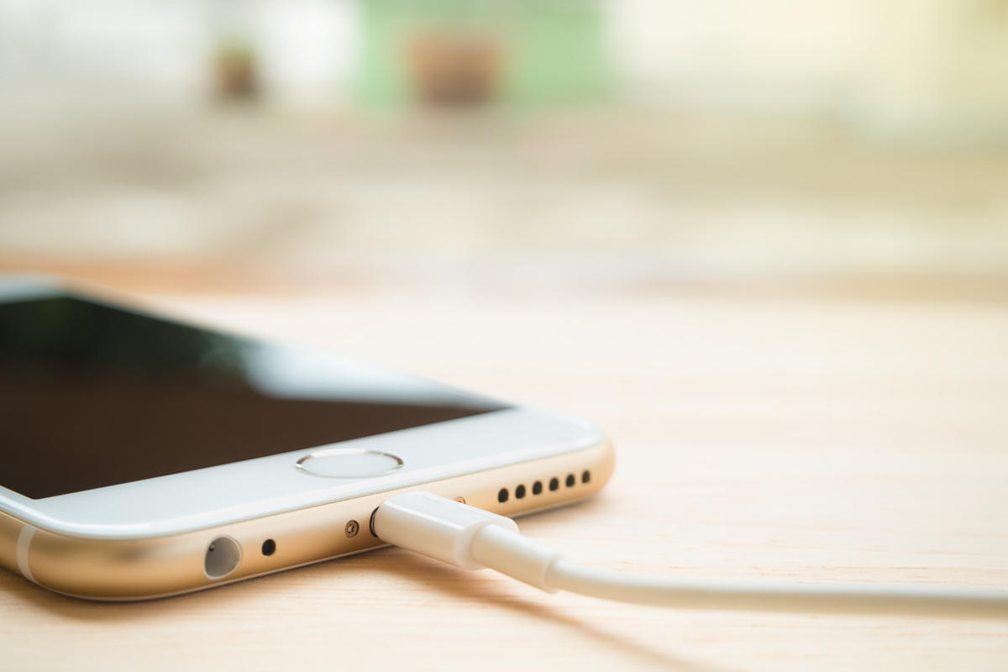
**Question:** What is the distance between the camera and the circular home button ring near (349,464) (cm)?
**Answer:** 15.5 cm

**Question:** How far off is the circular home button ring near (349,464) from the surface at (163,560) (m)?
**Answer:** 0.022 m

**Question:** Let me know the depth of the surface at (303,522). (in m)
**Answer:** 0.148 m

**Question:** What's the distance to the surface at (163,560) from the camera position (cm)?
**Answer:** 14.3 cm

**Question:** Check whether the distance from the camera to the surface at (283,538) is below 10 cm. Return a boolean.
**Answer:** false

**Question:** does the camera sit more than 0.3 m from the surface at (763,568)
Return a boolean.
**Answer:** false

